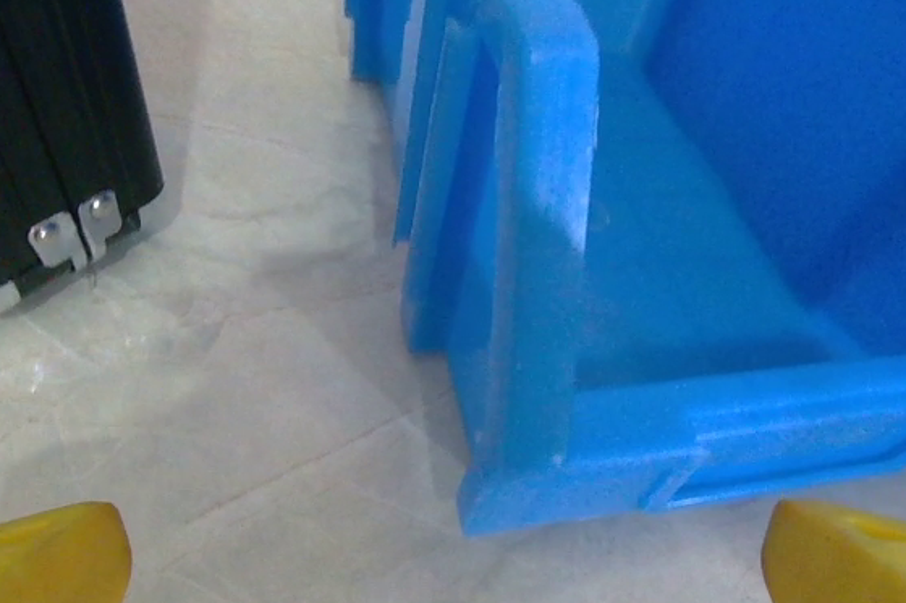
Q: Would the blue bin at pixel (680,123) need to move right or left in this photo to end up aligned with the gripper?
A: left
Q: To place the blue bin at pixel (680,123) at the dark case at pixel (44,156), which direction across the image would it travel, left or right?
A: left
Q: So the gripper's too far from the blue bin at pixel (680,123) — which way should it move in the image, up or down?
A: up
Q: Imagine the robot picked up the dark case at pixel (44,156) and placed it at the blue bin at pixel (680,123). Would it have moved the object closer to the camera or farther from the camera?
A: farther
